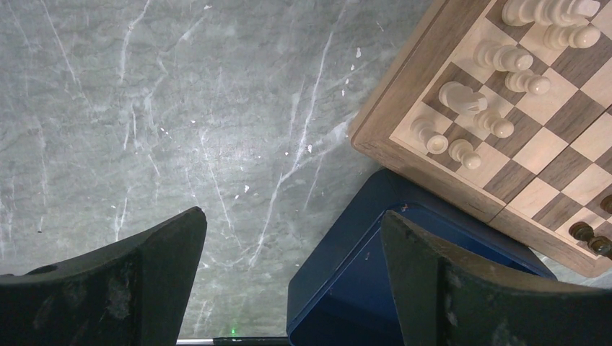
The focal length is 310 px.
How far into the scene is the point at (498, 278), counting from the camera? 2.7 inches.
Would you say the point at (471, 205) lies more than 23 inches from where the camera is? Nope.
Say the depth of the point at (480, 275). 2.8 inches.
